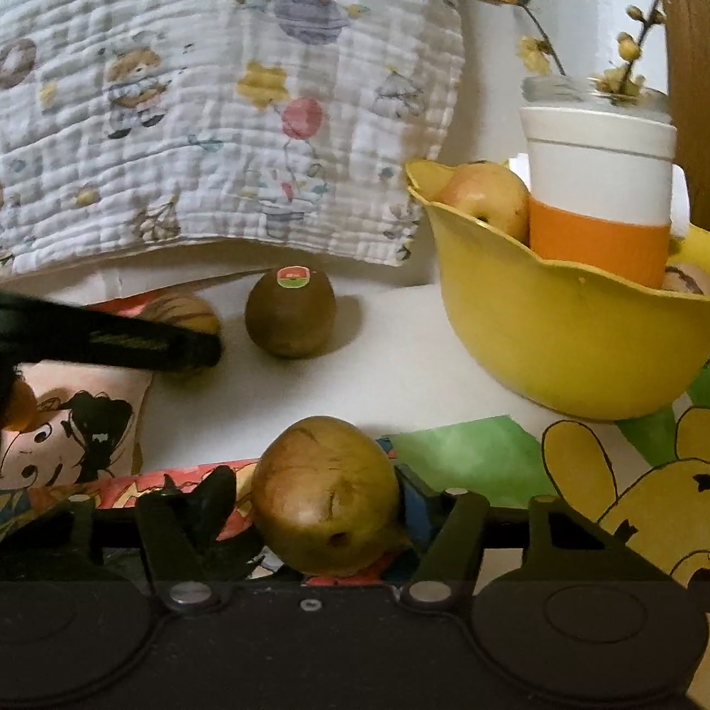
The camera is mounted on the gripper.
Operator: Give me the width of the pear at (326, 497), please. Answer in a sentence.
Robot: Width-wise, the pear at (326, 497) comes in at 1.7 inches.
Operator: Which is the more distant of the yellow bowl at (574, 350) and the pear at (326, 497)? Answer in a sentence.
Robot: Ranking the yellow bowl at (574, 350) and the pear at (326, 497) by depth, the farther comes out as the yellow bowl.
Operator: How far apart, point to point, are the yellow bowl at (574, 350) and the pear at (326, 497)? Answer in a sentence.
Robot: The distance separating the yellow bowl at (574, 350) and the pear at (326, 497) is roughly 4.7 inches.
